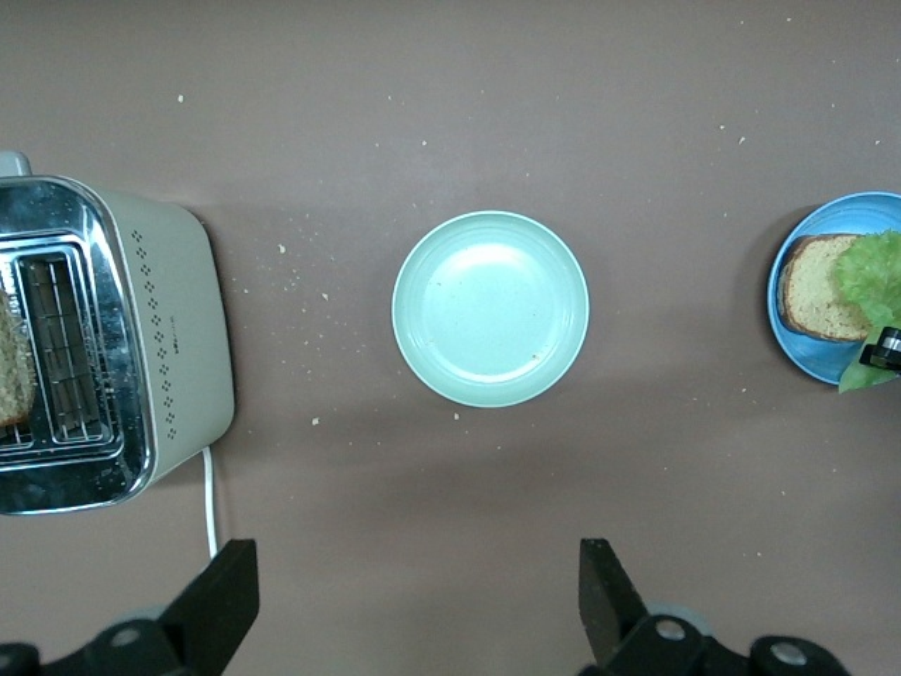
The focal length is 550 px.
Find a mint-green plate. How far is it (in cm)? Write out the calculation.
Position in the image: (489, 310)
Endpoints: (392, 309), (589, 309)
Apparent size = 589 - 392 = 197 px
Real size: about 19.9 cm
Depth = focal length * real size / apparent size = 550 * 19.9 / 197 = 55.6 cm
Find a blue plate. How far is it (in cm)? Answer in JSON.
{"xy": [789, 335], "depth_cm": 56.7}
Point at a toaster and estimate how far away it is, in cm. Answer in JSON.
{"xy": [169, 354], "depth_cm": 43.6}
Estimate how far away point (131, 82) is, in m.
0.540
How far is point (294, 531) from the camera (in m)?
0.600
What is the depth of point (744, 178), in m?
0.559
